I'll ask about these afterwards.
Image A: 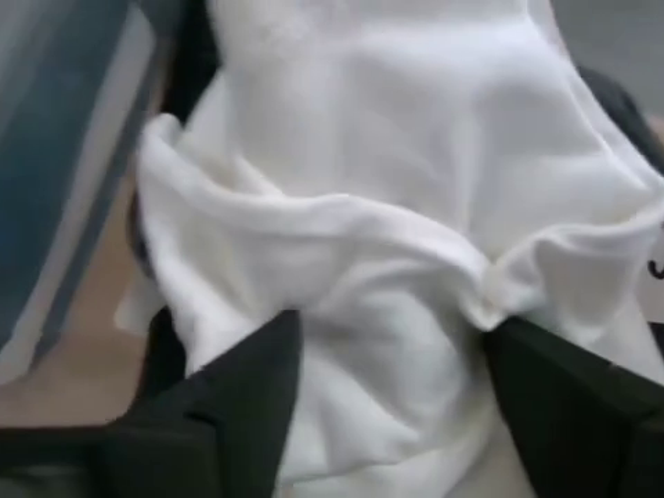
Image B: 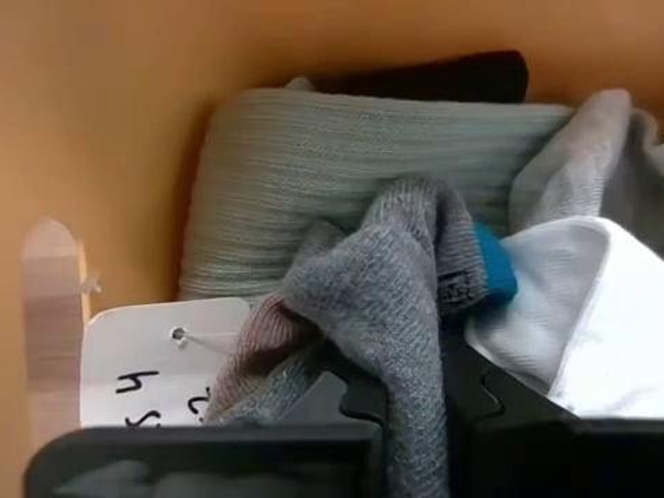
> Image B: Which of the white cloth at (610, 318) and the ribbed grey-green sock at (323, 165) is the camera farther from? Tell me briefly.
The ribbed grey-green sock, by depth.
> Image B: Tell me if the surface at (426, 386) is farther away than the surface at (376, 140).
no
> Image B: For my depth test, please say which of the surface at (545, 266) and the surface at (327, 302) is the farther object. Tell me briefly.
The surface at (545, 266).
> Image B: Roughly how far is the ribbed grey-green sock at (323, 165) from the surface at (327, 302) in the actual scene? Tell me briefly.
Roughly 5 centimetres in a straight line.
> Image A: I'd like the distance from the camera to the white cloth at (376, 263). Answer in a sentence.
The camera is 10 centimetres from the white cloth at (376, 263).
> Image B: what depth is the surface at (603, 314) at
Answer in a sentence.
It's about 9 centimetres away.
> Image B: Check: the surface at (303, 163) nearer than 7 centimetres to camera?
no
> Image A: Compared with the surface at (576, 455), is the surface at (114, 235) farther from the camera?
yes
